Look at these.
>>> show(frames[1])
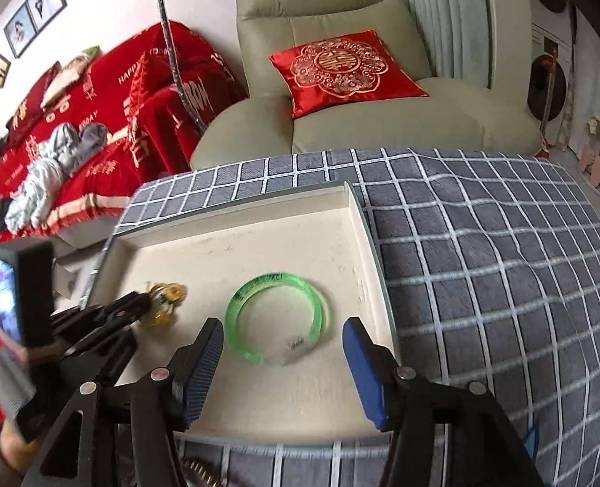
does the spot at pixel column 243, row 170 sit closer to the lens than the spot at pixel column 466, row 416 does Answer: No.
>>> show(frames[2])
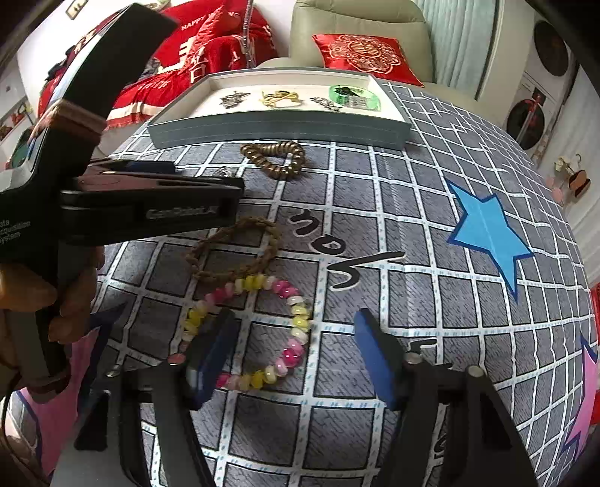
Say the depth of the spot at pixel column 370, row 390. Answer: Around 0.103 meters.
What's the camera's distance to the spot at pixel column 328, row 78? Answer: Around 0.304 meters.
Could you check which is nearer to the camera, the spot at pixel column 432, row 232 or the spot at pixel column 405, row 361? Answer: The spot at pixel column 405, row 361.
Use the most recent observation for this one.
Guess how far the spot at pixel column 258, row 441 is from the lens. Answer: Around 0.089 meters.
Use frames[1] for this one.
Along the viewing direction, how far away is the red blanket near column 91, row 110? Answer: Around 0.999 meters.
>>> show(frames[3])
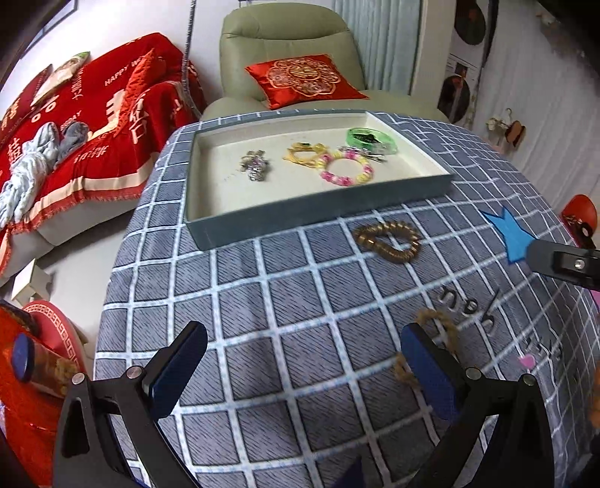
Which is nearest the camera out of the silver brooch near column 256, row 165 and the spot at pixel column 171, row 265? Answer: The spot at pixel column 171, row 265.
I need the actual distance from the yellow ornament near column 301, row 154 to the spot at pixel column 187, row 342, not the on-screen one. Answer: Around 0.258 meters.
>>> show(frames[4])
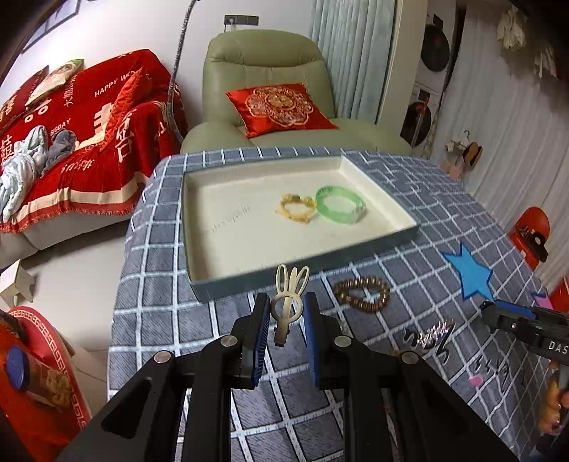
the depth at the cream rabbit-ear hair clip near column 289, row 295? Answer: Around 0.132 meters.
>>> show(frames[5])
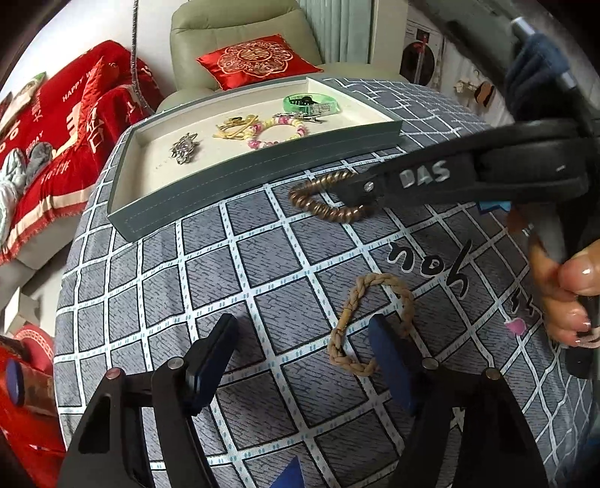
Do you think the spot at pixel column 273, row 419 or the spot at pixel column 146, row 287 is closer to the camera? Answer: The spot at pixel column 273, row 419.
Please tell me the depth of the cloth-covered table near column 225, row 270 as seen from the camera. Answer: Around 0.142 meters.
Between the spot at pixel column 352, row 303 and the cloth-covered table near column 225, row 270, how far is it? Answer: Around 0.081 meters.
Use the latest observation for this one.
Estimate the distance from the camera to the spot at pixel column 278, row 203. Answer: Around 0.174 meters.
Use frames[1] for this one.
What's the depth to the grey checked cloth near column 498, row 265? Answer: Around 0.186 meters.
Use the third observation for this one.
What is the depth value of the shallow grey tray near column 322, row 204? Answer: Around 0.191 meters.
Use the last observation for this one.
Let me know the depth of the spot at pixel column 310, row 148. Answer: Around 0.178 meters.
